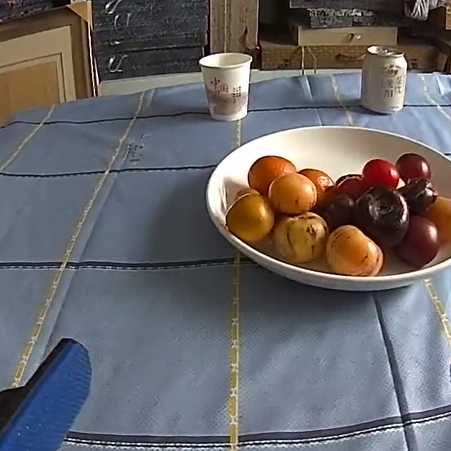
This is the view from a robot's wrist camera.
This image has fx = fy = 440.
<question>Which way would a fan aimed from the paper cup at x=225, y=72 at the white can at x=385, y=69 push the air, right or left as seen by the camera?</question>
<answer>Right</answer>
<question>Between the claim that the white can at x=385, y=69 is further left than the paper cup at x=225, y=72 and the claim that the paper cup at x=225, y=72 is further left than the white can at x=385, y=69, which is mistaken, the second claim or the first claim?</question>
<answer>The first claim</answer>
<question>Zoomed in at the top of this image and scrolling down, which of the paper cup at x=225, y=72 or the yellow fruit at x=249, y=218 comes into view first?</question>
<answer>The paper cup</answer>
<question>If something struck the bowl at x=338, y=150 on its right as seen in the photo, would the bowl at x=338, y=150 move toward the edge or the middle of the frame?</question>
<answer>The middle</answer>
